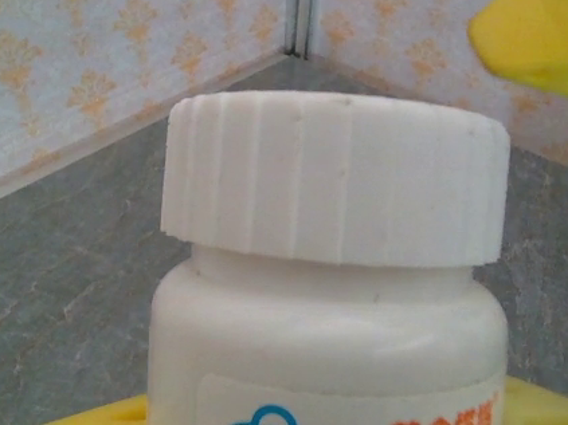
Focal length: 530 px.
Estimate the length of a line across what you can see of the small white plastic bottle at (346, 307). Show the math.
Physical span: about 4.3 cm
Opposite edges: (153, 305), (500, 309)
Span in the image = sqrt((500 - 153)^2 + (309 - 305)^2) = 347 px
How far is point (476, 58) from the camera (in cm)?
66.2
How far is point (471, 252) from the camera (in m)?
0.061
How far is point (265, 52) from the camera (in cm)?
77.3
